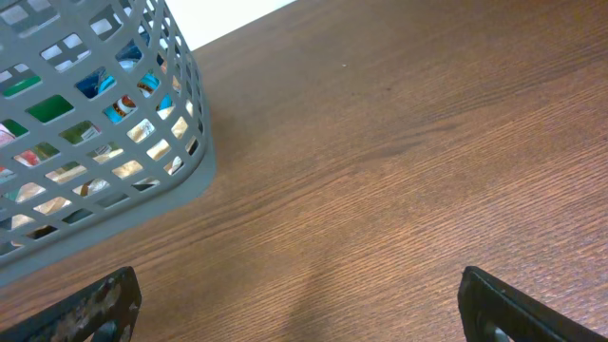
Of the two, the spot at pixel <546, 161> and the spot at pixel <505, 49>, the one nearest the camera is the spot at pixel <546, 161>.
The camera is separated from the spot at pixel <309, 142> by 0.312 m.
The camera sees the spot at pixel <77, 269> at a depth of 0.302 m.
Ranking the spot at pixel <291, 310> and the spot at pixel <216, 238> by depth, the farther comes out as the spot at pixel <216, 238>.
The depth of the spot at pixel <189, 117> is 0.287 m.
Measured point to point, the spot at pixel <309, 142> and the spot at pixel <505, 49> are 0.218 m apart.
